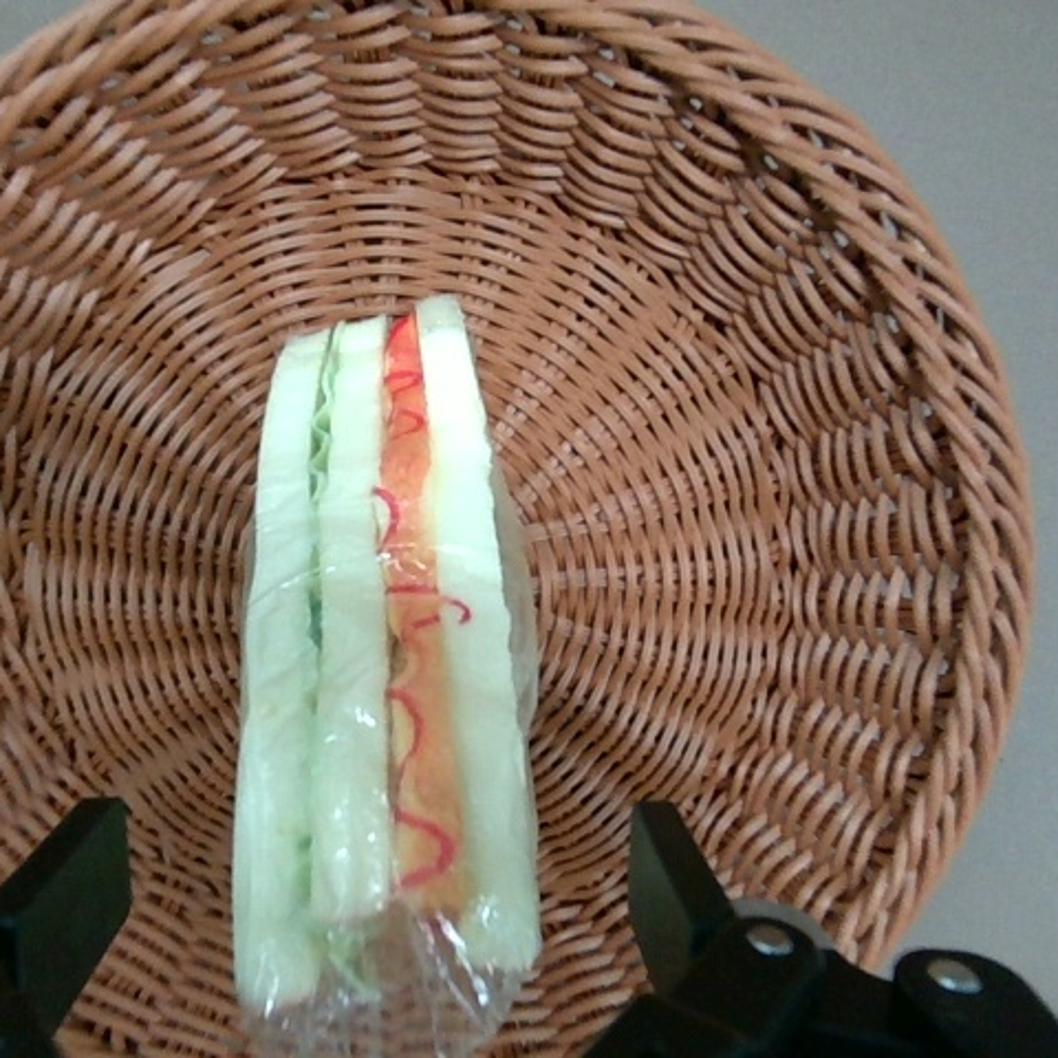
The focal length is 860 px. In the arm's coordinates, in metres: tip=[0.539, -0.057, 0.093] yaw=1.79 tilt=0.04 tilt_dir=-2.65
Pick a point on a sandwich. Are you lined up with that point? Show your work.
Sandwich: pixel (380, 662)
Where the gripper would land: (385, 814)
Error right in the picture ≈ 0.000 m
Error up in the picture ≈ 0.033 m
Picture right, in the arm's axes = (cos(yaw), sin(yaw)) = (cos(1.79), sin(1.79)) = (-0.217, 0.976)
Picture up, in the arm's axes = (-sin(yaw), cos(yaw)) = (-0.976, -0.217)
Move = error right × picture right + error up × picture up = 0.000 × (-0.217, 0.976) + 0.033 × (-0.976, -0.217) = (-0.032, -0.007) m
New position = tip + move = (0.539, -0.057) + (-0.032, -0.007) = (0.507, -0.064) m
Length of the move = √((-0.032)² + (-0.007)²) = 0.033 m
Lined up (within 0.02 m)? 0.033 ≥ 0.02, so no
